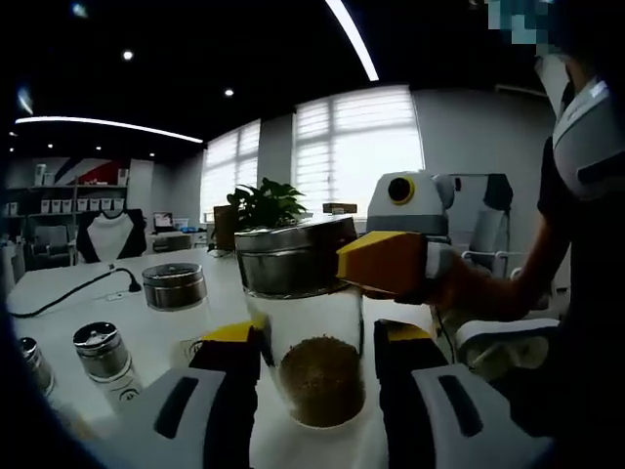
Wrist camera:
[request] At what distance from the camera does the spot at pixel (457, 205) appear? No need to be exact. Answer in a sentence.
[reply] From the lens, the spot at pixel (457, 205) is about 64 in away.
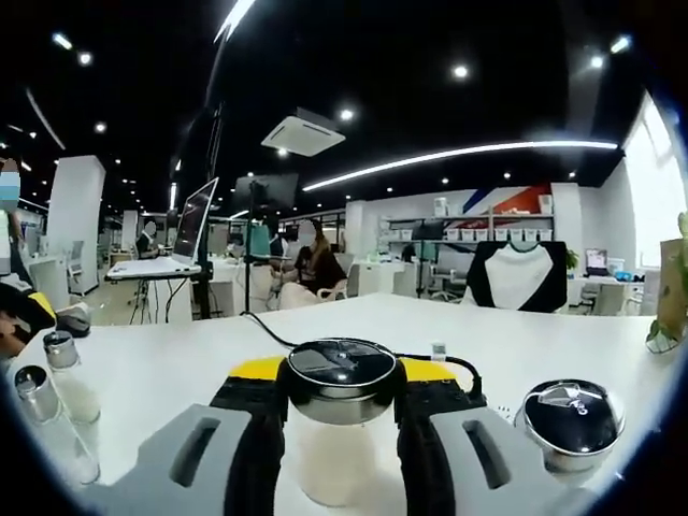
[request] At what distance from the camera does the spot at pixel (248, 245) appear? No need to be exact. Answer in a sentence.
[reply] From the lens, the spot at pixel (248, 245) is about 66 in away.
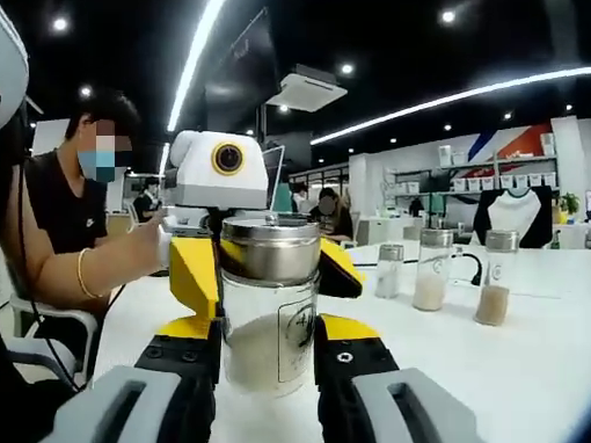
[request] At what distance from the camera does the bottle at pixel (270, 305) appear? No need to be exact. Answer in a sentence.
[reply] From the lens, the bottle at pixel (270, 305) is about 4 in away.
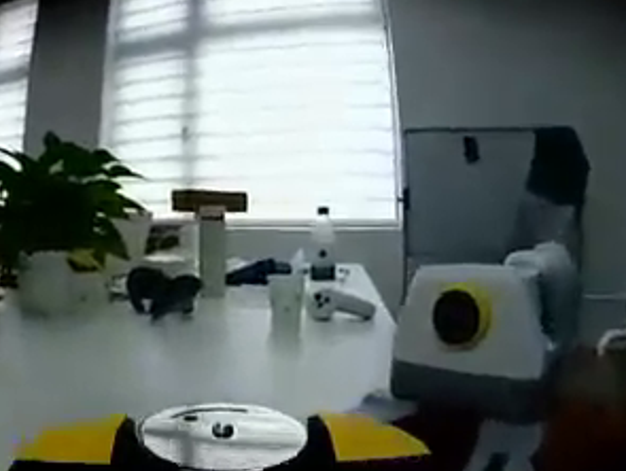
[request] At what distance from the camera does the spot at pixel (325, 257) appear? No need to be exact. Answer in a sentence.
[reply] From the lens, the spot at pixel (325, 257) is about 44 in away.
